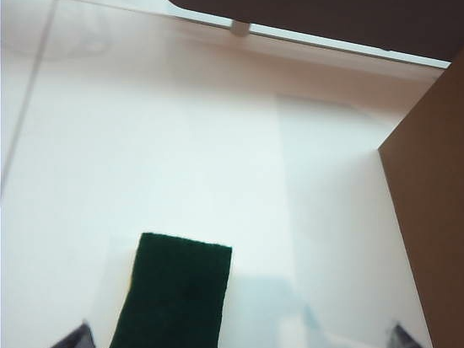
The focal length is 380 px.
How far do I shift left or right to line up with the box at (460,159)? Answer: Should be 16.0 centimeters to the right.
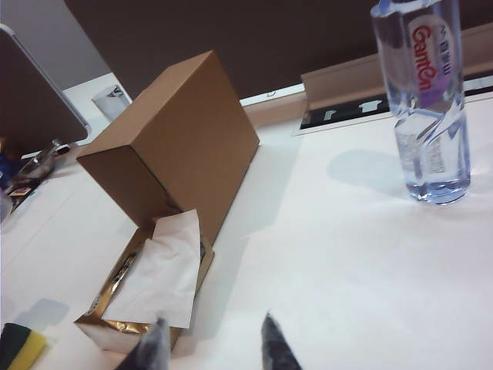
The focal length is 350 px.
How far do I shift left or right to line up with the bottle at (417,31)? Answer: Should be 12.7 centimeters to the right.
